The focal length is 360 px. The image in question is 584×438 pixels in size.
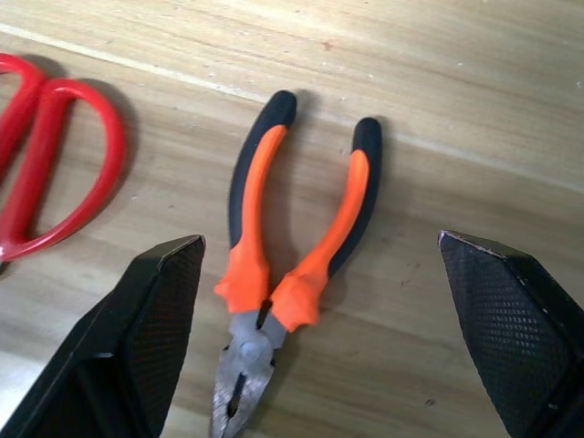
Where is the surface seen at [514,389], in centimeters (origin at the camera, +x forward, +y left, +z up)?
(7.0, -4.5, -3.4)

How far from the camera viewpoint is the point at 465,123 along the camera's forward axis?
0.541ft

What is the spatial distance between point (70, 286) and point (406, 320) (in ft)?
0.47

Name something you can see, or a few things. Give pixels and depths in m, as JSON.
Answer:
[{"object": "pliers", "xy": [299, 294], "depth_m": 0.130}]

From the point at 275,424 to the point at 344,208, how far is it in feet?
0.29

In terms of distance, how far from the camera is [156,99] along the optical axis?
0.549ft

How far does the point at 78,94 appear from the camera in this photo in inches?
6.14

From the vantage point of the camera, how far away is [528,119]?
165 millimetres

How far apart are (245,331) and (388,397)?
0.212 ft

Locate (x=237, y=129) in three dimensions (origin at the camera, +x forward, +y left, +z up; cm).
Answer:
(16.5, 2.2, 4.1)

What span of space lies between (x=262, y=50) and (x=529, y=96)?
5.05 inches

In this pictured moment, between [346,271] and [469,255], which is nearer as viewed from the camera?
[469,255]

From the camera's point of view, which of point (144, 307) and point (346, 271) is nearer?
point (144, 307)

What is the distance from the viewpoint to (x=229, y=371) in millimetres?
128

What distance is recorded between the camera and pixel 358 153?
0.14 metres

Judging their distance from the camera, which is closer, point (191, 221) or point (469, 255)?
point (469, 255)

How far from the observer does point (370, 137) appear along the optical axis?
14.6cm

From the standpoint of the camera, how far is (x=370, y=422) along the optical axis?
0.458 feet
